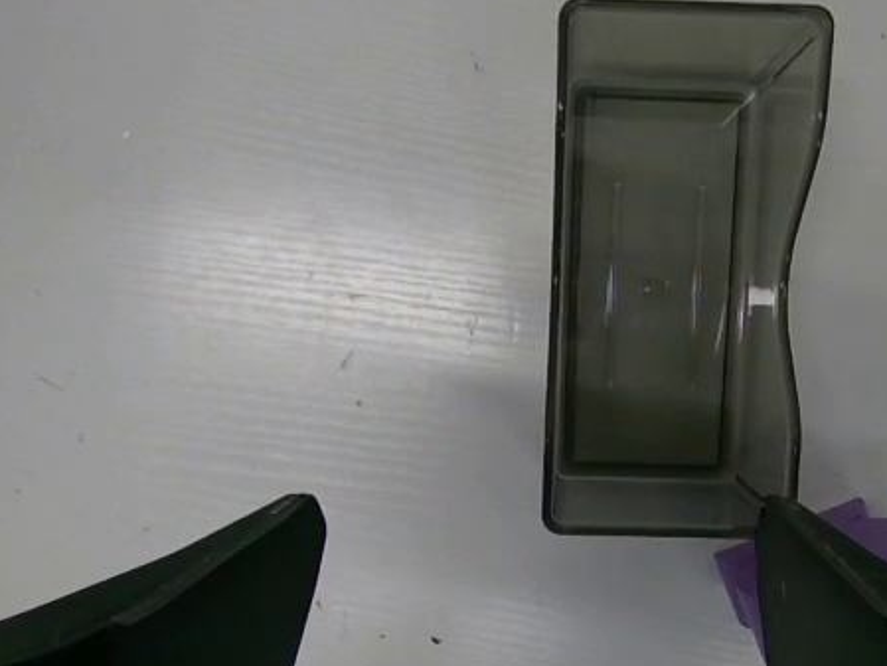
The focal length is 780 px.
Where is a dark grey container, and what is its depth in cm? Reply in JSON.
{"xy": [692, 101], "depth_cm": 28.6}
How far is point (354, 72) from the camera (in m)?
0.284
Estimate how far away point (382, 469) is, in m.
0.307
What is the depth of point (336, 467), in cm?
30.6
